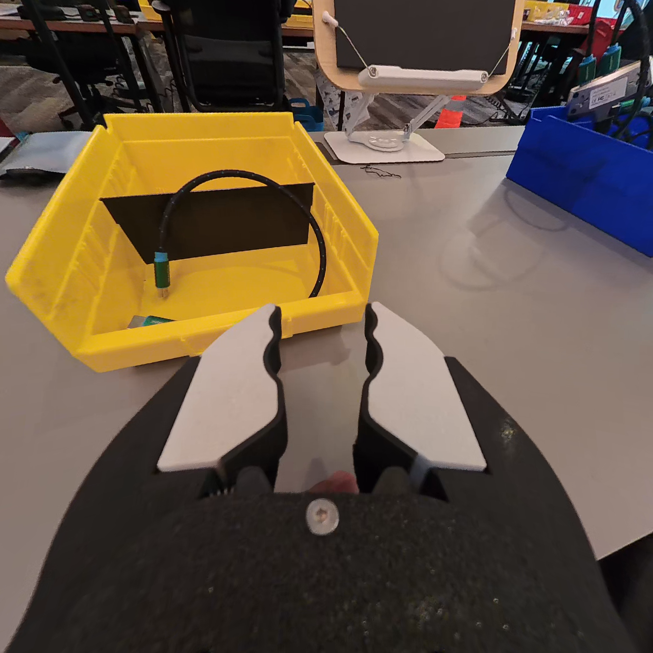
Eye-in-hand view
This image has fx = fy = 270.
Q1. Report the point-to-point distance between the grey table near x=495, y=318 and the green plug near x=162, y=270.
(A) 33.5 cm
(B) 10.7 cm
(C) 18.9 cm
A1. A

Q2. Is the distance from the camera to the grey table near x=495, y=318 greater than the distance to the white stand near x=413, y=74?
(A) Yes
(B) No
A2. B

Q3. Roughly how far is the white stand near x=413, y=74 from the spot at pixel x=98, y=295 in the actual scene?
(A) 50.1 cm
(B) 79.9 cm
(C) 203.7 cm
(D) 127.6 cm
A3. A

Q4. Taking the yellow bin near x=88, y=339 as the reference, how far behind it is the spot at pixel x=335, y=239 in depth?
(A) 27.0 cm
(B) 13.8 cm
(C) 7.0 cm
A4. C

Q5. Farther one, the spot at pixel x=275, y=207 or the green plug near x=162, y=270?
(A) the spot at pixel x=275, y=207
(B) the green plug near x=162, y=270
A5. A

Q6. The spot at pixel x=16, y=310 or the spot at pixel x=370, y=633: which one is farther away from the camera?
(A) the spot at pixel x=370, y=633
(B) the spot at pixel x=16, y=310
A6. B

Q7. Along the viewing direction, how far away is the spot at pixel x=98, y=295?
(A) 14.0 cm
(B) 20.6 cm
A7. B

